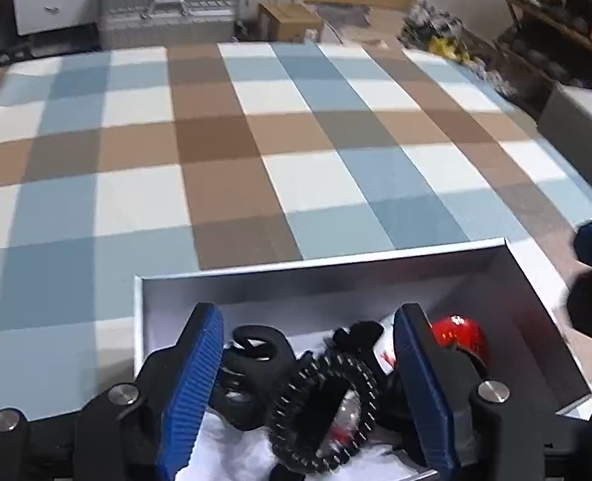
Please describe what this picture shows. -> Blue-padded gripper fingers are positioned over an open, shallow box containing several dark items and a shiny red object, with a blue, brown and white checked cloth beyond it and assorted clutter in the background.
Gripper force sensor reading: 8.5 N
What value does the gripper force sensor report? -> 8.5 N
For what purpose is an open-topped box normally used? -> It is normally used to hold or store items.
How far would I have to move to get from the checked tablecloth @ column 240, row 169 to the shallow silver box @ column 308, row 274 in a straight line? Roughly is fine. -> About 15 centimetres, straight-line.
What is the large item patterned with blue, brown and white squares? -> A checked tablecloth
